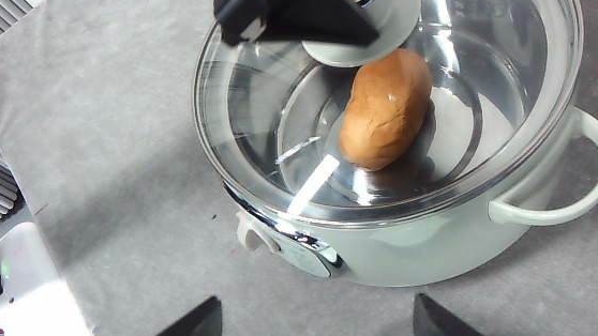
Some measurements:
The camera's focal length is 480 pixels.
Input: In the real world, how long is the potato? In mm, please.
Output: about 88 mm
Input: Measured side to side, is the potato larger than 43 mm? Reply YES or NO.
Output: YES
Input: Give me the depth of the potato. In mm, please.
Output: about 325 mm
